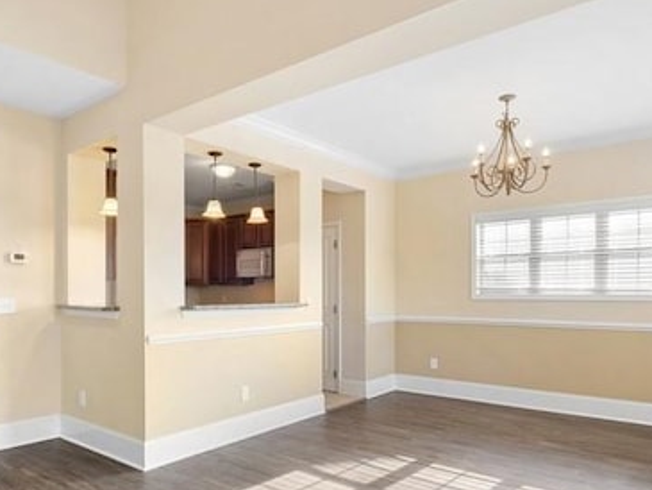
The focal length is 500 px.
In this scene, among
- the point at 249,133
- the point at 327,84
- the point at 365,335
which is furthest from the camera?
the point at 365,335

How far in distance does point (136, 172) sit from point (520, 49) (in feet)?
9.07

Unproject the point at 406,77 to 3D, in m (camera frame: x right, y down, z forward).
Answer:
(0.57, -1.21, 3.87)

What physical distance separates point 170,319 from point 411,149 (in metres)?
3.33

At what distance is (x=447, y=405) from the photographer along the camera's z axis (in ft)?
18.7

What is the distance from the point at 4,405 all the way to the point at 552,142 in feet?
19.3

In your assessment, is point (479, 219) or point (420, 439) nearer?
point (420, 439)

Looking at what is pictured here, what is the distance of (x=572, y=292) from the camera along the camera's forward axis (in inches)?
218

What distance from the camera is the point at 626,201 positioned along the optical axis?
531cm

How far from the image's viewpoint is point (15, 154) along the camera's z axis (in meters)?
4.06

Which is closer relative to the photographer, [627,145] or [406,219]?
[627,145]

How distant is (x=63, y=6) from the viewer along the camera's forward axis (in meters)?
3.43

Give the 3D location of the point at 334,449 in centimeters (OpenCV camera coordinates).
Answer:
(6, 168, 397)

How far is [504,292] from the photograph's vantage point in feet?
19.6

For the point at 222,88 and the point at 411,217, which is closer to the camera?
the point at 222,88

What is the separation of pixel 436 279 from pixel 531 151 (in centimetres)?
180

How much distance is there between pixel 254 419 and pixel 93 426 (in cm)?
135

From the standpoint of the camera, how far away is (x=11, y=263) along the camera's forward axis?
395 cm

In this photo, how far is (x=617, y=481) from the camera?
3.41 m

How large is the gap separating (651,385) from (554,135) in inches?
104

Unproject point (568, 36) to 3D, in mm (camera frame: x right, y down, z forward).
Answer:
(1484, -1267, 3357)

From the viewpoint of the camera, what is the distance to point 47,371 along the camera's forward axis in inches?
162

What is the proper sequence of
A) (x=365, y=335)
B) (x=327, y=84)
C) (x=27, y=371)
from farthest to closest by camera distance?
(x=365, y=335) → (x=27, y=371) → (x=327, y=84)
